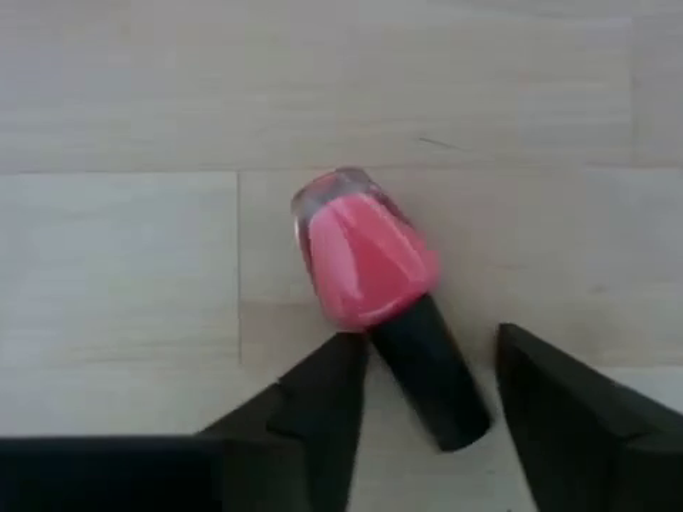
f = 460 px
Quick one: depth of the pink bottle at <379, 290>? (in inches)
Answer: 3.5
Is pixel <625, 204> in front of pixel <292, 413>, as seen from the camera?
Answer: no
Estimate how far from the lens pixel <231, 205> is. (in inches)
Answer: 4.1
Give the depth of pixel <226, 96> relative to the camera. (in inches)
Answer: 4.1
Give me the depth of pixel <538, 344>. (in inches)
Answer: 3.5
